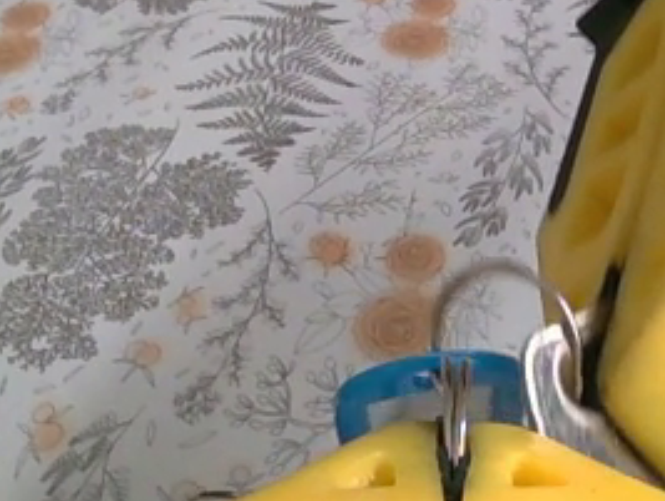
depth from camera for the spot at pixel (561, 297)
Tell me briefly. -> Around 10.8 centimeters.
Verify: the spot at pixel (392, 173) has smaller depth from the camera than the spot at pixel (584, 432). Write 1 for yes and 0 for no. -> 0
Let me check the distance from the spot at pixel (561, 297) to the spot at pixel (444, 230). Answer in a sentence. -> They're about 34.7 centimeters apart.
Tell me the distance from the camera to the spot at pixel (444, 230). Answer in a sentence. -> That's 45.4 centimeters.
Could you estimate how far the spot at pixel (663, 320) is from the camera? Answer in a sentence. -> The spot at pixel (663, 320) sits about 8.8 centimeters away.
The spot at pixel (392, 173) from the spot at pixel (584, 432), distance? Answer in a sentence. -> The distance is about 39.5 centimeters.
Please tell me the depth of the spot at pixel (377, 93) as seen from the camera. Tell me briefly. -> Roughly 53.0 centimeters.
